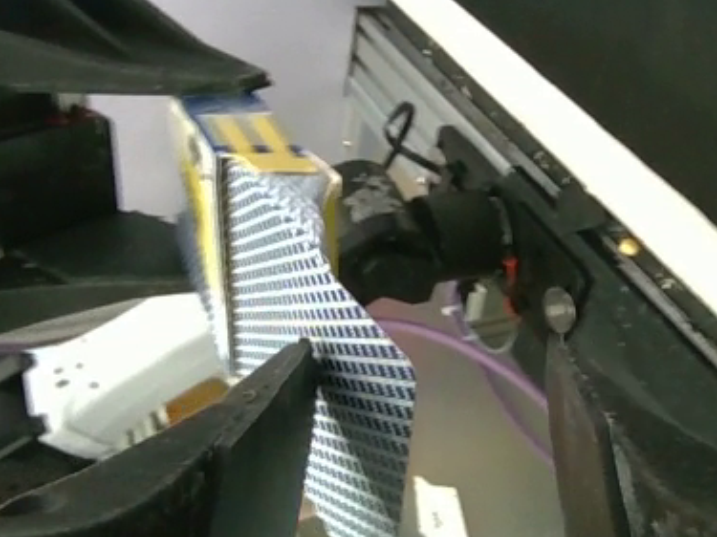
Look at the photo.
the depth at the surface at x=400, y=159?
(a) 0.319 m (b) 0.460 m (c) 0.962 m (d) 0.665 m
(d)
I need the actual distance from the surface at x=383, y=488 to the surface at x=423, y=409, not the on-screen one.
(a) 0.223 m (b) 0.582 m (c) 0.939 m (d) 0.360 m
(b)
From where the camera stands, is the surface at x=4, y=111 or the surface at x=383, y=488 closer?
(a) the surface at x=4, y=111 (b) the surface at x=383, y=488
(b)
